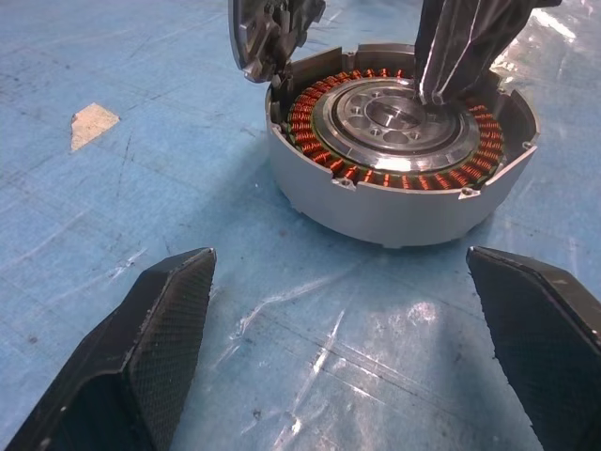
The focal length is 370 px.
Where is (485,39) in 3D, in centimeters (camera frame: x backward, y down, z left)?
(-10.9, -5.7, -5.4)

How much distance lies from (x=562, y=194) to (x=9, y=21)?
350mm

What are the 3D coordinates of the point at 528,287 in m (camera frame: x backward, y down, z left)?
(-0.074, 0.012, -0.045)

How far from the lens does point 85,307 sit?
11.4 centimetres

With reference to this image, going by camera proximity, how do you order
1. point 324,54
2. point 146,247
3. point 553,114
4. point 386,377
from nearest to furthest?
point 386,377, point 146,247, point 324,54, point 553,114

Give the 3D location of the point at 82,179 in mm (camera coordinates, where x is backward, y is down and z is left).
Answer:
(-152, -20, 92)

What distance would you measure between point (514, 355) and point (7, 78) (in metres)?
0.271

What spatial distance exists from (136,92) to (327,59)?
109 millimetres

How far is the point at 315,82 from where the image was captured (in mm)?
151

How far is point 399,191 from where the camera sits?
95mm

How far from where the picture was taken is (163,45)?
0.231 meters

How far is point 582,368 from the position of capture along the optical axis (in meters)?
0.061

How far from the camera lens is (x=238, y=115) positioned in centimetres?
18.3

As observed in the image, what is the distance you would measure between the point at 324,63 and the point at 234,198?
0.219 ft

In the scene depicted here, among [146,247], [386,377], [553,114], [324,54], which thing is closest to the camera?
[386,377]

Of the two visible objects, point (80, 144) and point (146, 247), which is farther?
point (80, 144)

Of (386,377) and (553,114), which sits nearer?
(386,377)

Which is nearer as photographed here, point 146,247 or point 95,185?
point 146,247

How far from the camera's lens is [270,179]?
5.99 inches

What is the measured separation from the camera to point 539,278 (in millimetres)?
72

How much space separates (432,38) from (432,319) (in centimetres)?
8.7

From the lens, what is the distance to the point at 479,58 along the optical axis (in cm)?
11.3

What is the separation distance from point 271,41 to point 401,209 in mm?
71
